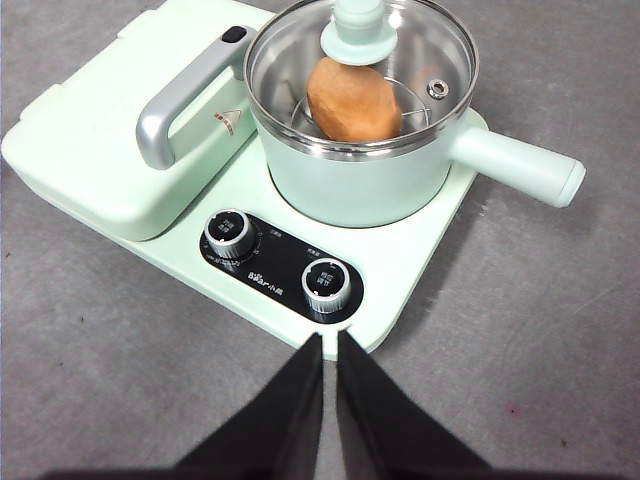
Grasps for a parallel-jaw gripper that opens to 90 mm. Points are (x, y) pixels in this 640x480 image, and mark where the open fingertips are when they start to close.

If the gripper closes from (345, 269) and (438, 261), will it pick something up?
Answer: No

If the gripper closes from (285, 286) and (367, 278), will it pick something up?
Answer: Yes

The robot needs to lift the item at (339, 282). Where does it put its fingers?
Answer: [[289, 293], [364, 284]]

